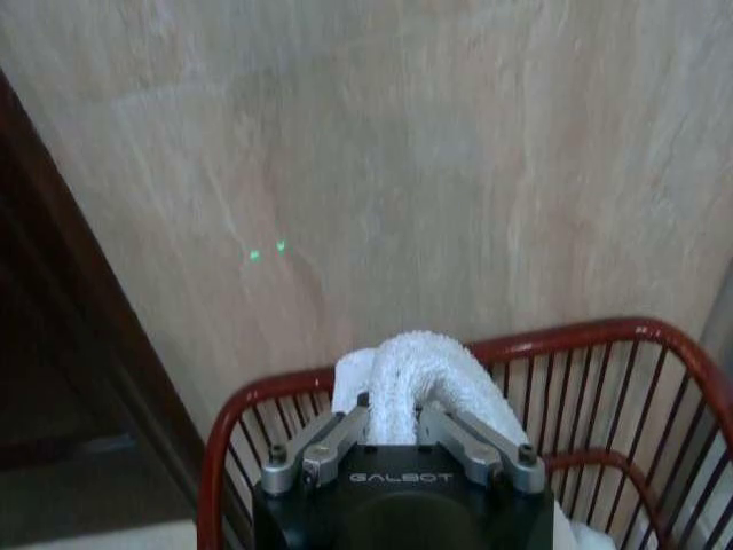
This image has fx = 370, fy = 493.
depth at the surface at (633,479)	36.1 centimeters
the surface at (665,450) depth (from camera)	33.2 centimeters
the surface at (665,450) → the surface at (633,479) length	4.3 centimeters
